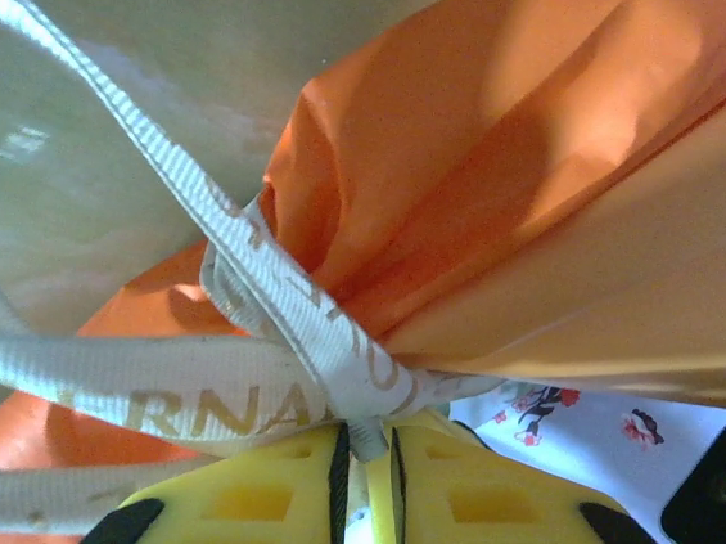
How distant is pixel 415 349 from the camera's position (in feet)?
0.335

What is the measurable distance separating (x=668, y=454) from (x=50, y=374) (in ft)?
2.077

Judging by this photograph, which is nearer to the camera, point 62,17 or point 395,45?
point 62,17

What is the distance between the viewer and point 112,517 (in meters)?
0.061

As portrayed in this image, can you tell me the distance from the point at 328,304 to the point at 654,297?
6.3 cm

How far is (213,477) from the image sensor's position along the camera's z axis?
0.071m

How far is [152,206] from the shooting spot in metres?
0.106

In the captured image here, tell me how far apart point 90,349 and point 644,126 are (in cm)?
10.4

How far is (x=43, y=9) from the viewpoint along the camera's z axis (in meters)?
0.069

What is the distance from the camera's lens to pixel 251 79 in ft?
0.305

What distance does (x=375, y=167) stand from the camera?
10.2 cm

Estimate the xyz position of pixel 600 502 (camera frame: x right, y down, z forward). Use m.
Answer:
(0.030, 0.029, 0.064)

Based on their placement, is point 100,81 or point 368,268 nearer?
point 100,81

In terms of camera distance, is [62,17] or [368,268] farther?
[368,268]

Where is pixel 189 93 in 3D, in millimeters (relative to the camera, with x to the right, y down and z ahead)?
(-31, -32, 89)

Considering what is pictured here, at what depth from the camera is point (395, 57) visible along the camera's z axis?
0.323 ft

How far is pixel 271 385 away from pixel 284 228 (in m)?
0.032

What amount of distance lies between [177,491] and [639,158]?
96 millimetres

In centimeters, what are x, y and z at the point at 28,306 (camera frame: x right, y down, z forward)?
(-7.4, 0.8, 11.1)

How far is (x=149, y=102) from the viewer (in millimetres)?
87

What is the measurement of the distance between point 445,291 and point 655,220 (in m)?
0.042
